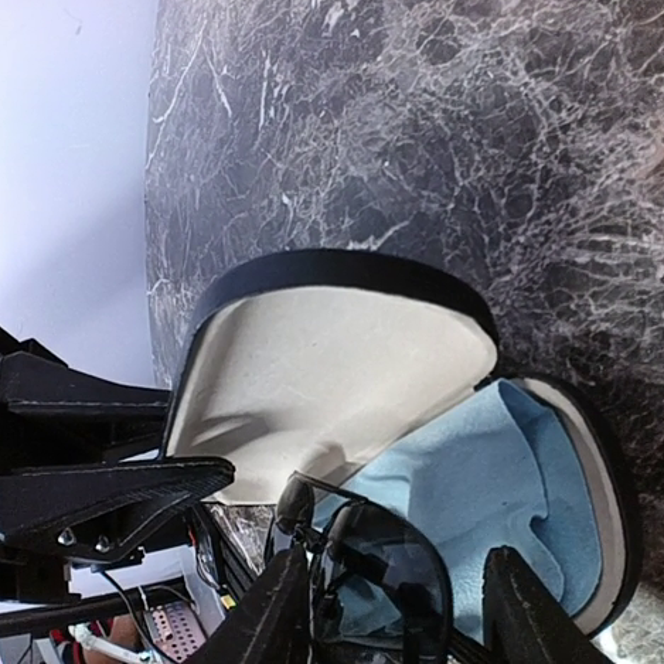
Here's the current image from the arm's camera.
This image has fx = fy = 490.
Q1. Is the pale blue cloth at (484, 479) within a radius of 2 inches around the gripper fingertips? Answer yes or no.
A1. yes

